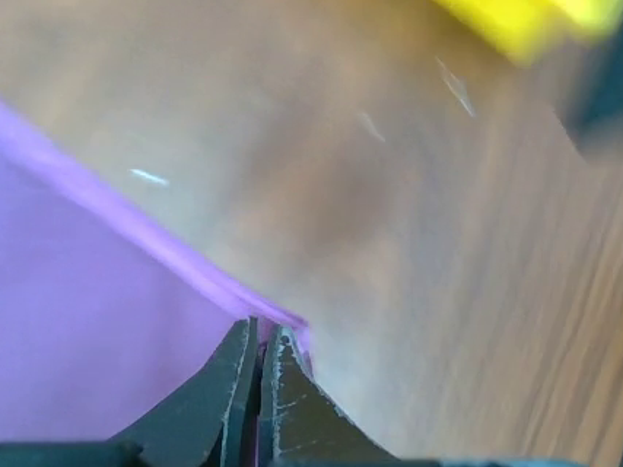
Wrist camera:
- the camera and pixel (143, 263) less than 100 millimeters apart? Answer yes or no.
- No.
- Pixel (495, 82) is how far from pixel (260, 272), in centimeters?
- 19.0 centimeters.
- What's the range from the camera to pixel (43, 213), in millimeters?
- 250 millimeters.
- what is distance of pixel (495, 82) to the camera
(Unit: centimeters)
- 34.8 centimeters.
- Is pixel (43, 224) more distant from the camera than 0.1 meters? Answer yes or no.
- Yes.
